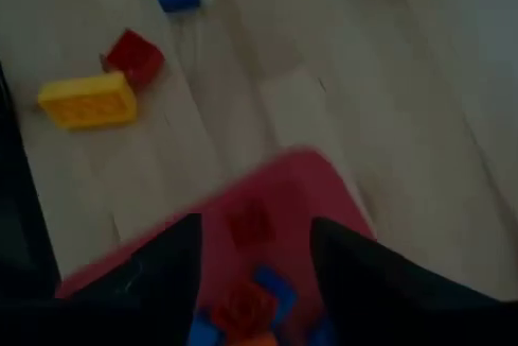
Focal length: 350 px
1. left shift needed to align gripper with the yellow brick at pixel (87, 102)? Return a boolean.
True
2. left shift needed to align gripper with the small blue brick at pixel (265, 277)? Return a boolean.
False
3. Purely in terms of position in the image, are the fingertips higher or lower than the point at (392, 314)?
Higher
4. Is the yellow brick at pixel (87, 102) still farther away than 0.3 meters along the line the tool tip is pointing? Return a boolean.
False
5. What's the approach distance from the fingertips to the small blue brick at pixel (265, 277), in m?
0.098
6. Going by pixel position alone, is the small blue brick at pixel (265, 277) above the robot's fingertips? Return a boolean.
False
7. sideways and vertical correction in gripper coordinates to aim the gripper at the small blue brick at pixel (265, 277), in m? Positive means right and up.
(0.015, -0.096)
